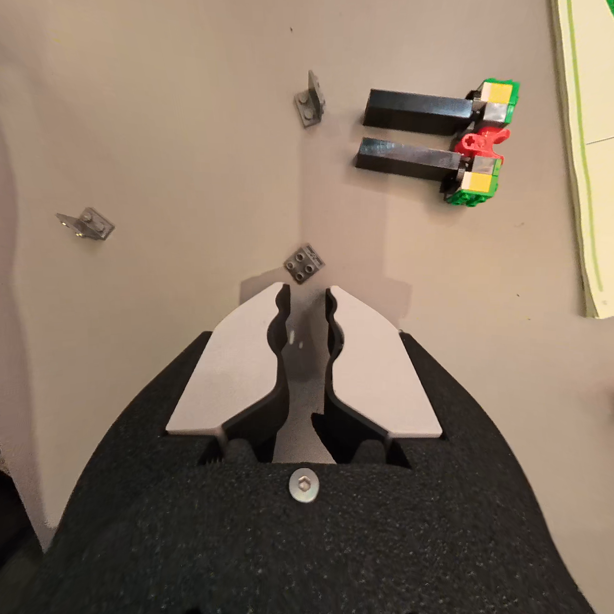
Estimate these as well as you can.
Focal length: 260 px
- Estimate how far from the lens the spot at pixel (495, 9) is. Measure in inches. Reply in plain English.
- The distance from the camera to the spot at pixel (495, 9) is 5.2 inches.
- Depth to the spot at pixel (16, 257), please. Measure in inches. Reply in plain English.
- Along the camera's viewing axis, the spot at pixel (16, 257) is 5.7 inches out.
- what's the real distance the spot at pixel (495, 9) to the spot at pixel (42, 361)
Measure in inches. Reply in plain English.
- The distance of the spot at pixel (495, 9) from the spot at pixel (42, 361) is about 12.4 inches.
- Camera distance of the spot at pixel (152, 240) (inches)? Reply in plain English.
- The camera sees the spot at pixel (152, 240) at a depth of 5.7 inches.
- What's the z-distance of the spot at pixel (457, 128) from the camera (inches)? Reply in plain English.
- Judging by eye, the spot at pixel (457, 128) is 5.2 inches from the camera.
